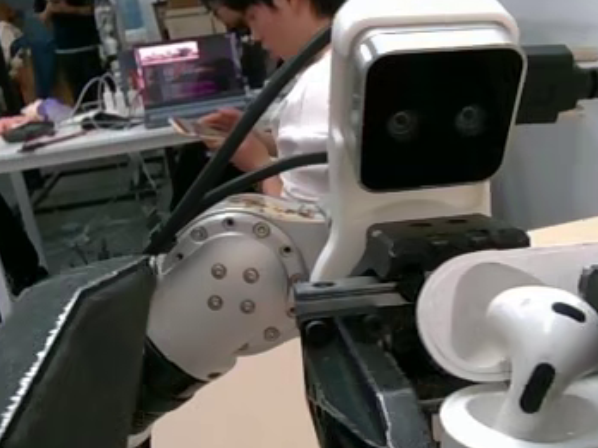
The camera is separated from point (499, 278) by 0.121 m.
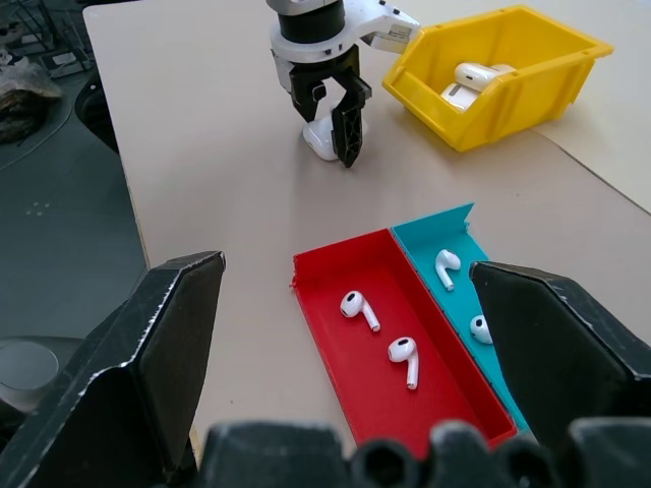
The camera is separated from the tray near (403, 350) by 0.242 m.
